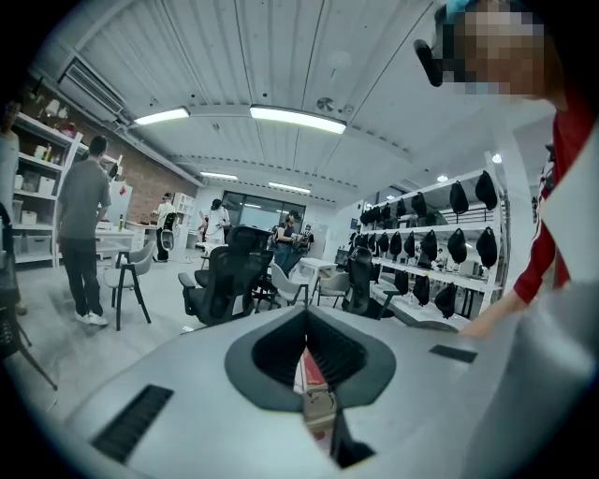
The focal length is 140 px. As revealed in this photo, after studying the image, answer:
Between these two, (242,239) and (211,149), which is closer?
(242,239)

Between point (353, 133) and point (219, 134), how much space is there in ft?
8.374

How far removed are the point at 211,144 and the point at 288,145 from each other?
186.6 centimetres

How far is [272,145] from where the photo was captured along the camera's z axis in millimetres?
2570

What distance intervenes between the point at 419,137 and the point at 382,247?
5.874 ft

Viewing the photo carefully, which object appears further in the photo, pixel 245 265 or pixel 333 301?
pixel 333 301

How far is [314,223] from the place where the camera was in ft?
15.495

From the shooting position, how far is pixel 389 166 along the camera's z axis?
244.0 cm

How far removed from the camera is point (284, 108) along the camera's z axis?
4.278 feet

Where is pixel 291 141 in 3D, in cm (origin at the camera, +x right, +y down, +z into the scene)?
(-20.6, -182.3, 239.4)

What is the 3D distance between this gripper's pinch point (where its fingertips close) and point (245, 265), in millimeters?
907

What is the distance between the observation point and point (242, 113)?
5.084 feet

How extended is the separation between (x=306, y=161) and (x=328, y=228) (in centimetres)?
243.5

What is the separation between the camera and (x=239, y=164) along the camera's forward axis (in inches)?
134.67

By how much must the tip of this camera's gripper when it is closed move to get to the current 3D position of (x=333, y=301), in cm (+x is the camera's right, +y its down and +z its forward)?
(61.3, 123.4, 251.3)

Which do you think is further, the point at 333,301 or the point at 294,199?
the point at 294,199

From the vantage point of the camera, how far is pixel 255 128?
2100mm

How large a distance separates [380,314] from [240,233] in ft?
5.212

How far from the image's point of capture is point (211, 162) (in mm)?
3305

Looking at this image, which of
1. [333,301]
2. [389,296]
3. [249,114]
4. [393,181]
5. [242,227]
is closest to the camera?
[242,227]

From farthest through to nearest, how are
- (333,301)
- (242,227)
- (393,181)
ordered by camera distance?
(393,181), (333,301), (242,227)

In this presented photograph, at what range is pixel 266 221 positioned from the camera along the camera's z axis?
452.0 cm

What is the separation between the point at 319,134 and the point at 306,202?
264.0 cm

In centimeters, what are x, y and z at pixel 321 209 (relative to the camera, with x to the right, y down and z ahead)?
(65.2, -95.3, 472.3)

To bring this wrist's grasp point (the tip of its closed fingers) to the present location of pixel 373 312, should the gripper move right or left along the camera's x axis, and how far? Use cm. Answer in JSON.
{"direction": "right", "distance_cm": 78.2}

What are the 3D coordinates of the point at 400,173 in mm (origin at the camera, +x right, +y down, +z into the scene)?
(2119, -1380, 2556)

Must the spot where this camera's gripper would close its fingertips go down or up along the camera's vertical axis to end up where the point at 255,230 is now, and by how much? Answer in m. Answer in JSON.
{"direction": "up", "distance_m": 0.094}
